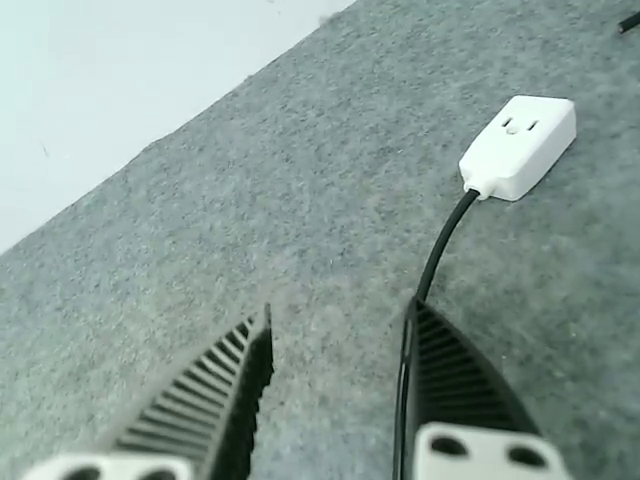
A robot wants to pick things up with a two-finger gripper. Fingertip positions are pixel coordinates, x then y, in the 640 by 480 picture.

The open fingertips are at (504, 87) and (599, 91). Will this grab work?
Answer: No

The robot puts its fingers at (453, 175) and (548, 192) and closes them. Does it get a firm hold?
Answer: Yes

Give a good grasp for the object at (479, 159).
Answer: [[447, 154], [555, 209]]

